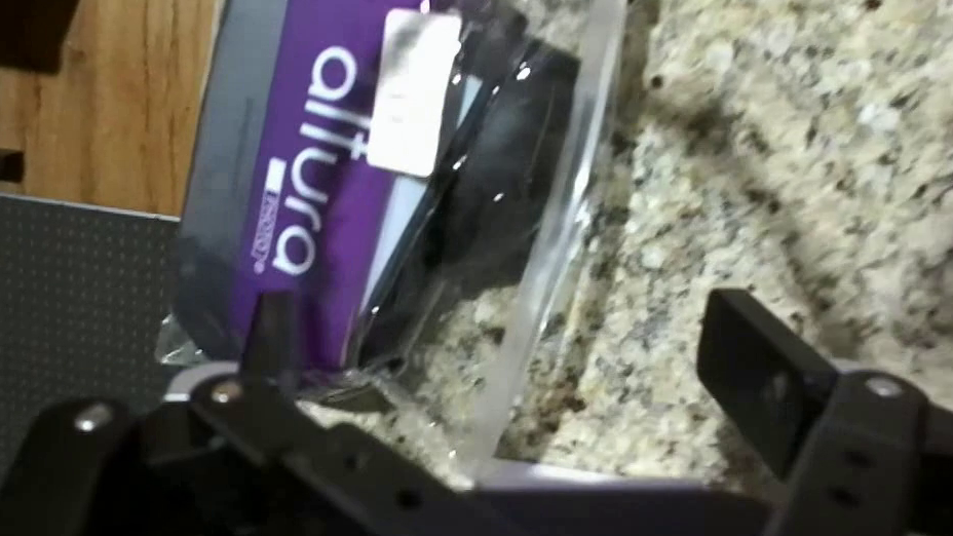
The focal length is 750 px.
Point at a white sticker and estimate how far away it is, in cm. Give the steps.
Pixel: (421, 34)
Edges: (402, 172), (425, 12)
Apparent span = sqrt((425 - 402)^2 + (172 - 12)^2) = 162 px
Real span: about 5.1 cm
Depth = focal length * real span / apparent span = 750 * 5.1 / 162 = 23.6 cm
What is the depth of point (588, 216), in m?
0.30
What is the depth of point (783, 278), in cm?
29.1
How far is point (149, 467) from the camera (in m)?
0.11
